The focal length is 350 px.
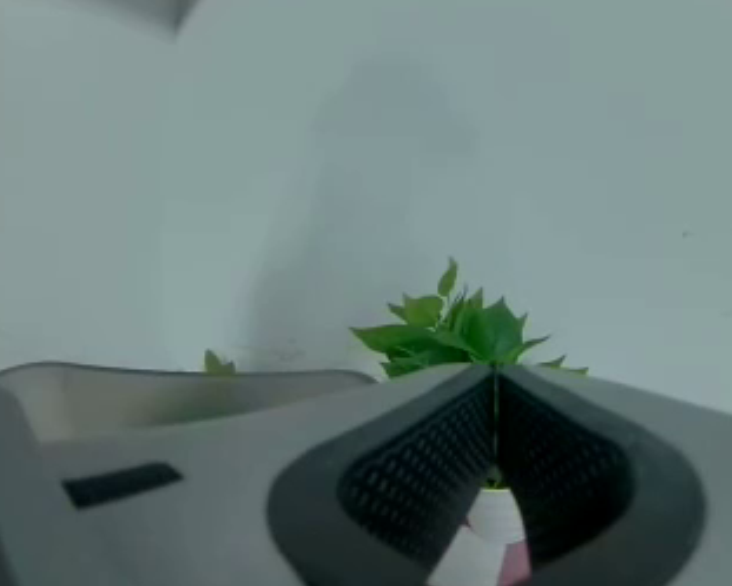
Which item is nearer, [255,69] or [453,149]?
[453,149]

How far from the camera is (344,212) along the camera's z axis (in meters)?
0.536

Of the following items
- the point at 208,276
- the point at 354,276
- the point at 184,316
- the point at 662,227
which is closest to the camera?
the point at 662,227

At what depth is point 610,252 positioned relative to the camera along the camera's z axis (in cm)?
34.7

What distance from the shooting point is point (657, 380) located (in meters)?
0.347

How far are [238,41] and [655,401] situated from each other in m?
0.823

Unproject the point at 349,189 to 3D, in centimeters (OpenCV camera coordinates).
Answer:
(-2.8, -14.9, 52.4)

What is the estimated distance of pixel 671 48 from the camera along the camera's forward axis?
0.242 meters

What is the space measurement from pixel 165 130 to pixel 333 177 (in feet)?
1.731

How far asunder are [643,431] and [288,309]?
0.602 m

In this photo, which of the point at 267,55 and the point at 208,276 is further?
the point at 208,276

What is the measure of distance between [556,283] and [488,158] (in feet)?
0.588

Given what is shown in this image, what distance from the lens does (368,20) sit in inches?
17.96

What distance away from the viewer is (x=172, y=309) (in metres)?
0.850

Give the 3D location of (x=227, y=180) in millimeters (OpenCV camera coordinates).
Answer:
(-270, -197, 674)

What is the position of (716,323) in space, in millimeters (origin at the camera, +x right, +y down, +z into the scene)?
(392, 67, 295)

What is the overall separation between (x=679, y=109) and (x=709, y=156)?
69mm

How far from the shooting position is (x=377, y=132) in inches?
18.94

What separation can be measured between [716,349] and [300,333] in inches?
23.76

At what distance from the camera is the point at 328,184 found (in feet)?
1.783

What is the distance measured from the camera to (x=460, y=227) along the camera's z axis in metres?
0.442

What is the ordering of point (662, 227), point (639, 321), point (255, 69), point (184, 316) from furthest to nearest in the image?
point (184, 316), point (255, 69), point (639, 321), point (662, 227)

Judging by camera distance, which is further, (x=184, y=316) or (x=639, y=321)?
(x=184, y=316)
